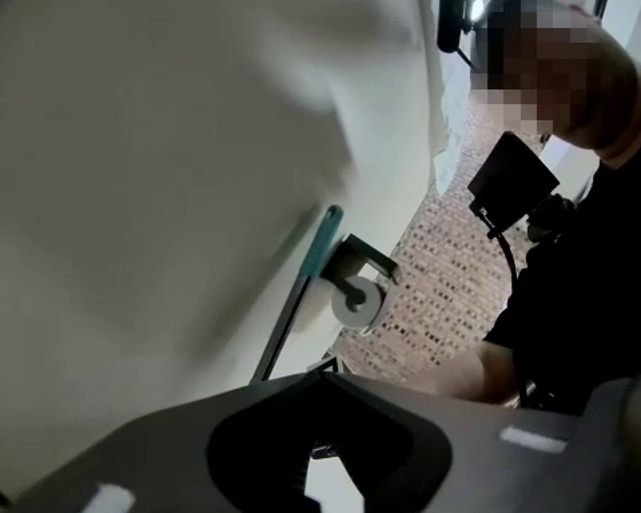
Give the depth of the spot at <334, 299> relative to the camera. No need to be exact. Approx. 41 cm.
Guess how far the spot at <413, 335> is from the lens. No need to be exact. Approx. 196 cm.
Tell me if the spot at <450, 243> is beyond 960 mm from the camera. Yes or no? Yes.
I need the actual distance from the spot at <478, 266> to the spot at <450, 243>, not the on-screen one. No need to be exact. Approx. 39 cm.
